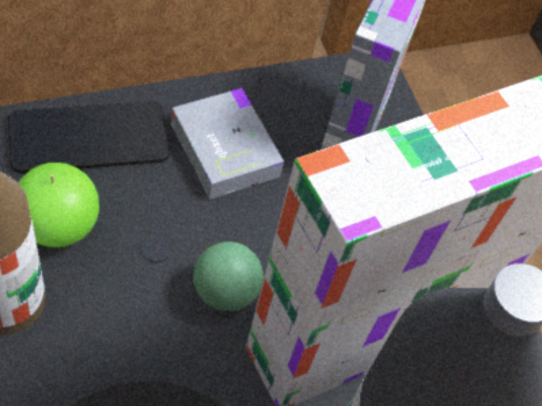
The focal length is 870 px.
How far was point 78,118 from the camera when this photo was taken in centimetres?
80.4

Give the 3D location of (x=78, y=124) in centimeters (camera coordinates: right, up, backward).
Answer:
(-17.7, 7.2, -80.1)

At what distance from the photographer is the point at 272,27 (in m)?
1.103

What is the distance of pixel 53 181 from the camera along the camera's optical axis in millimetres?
692

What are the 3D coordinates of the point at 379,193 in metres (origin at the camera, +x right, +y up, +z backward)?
(0.060, 0.005, -0.487)

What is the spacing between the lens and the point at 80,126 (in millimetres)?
799

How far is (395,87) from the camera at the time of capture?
0.888 m

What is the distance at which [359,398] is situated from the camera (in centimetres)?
53.3

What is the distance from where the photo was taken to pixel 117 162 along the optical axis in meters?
0.785

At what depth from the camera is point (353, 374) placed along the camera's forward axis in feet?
2.268

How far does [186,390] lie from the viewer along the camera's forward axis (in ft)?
2.074

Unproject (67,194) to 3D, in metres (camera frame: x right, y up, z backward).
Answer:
(-0.162, 0.006, -0.693)
